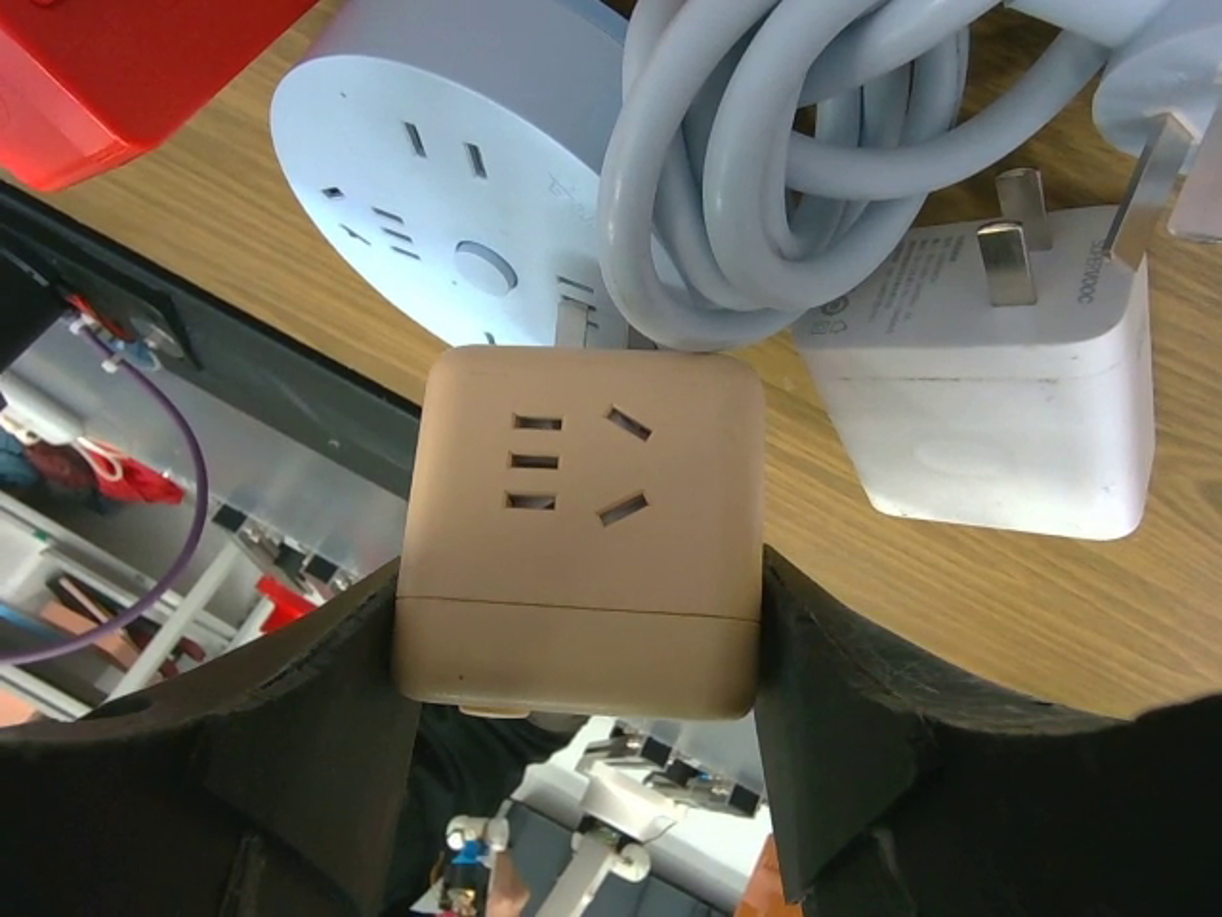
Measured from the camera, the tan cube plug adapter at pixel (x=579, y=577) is 11.6 centimeters away.
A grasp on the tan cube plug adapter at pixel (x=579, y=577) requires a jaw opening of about 5.6 centimeters.
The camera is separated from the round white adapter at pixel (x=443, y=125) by 12.5 centimeters.
